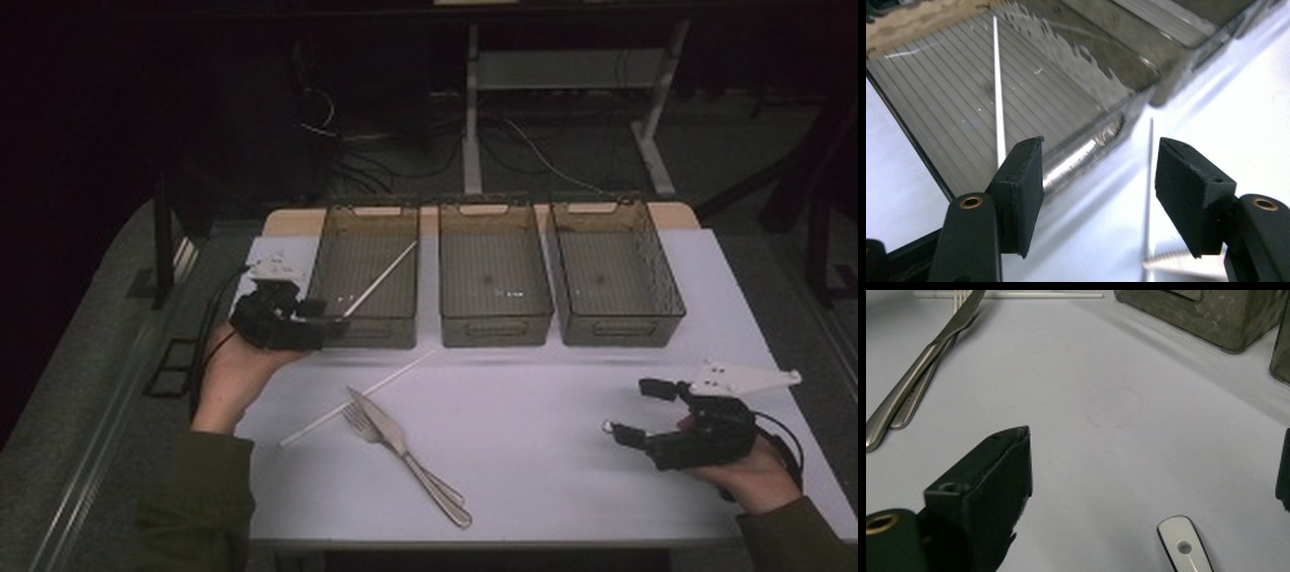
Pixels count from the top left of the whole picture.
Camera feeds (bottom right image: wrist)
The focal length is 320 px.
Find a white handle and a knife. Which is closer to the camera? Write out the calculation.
White handle: pixel (1192, 559), depth ≈ 13.5 cm
Knife: pixel (929, 353), depth ≈ 27.7 cm
Comparison: 13.5 < 27.7
Closer to the camera: white handle
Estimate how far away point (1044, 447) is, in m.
0.204
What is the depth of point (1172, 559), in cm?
13.7
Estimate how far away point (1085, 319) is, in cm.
30.3
